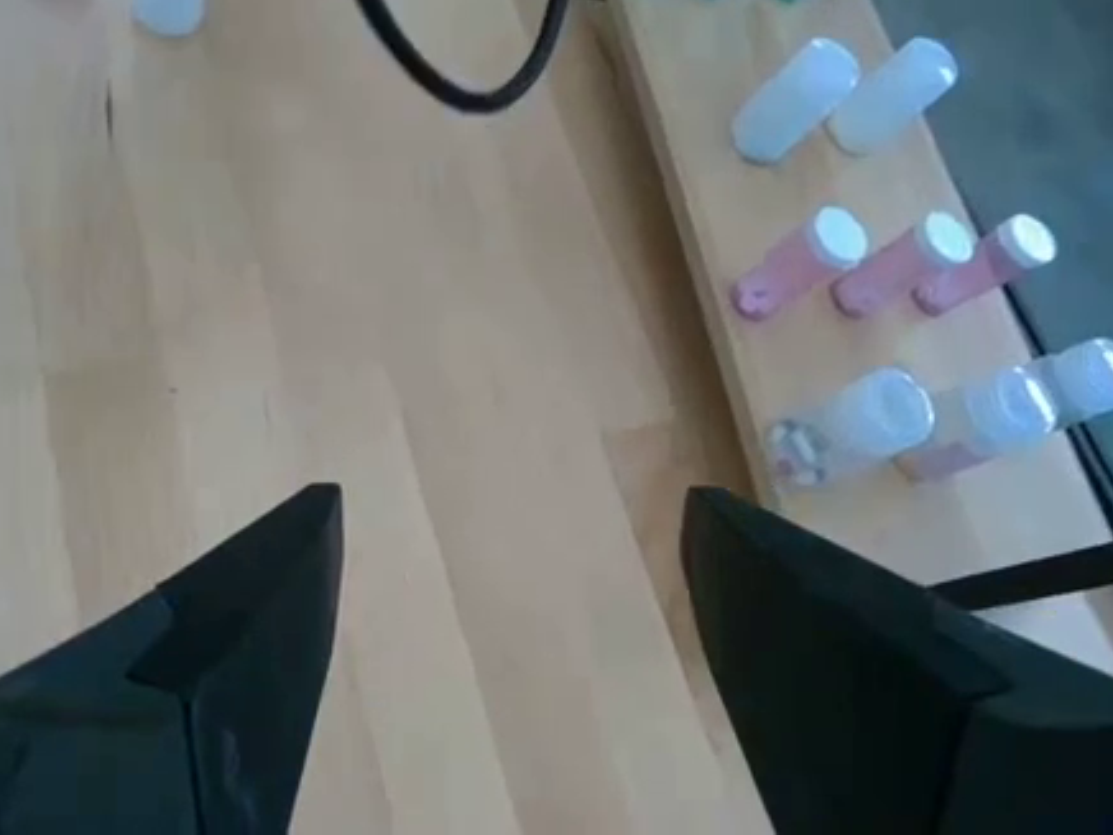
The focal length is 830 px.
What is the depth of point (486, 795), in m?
0.322
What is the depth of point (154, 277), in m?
0.361
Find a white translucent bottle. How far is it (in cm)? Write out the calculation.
Pixel: (833, 440)
Endpoints: (773, 471), (925, 391)
Span in pixels = sqrt((925 - 773)^2 + (471 - 391)^2) = 172 px
Actual span ≈ 7.0 cm
Distance = focal length * actual span / span in pixels = 830 * 7.0 / 172 = 33.8 cm
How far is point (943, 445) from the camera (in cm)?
36.4
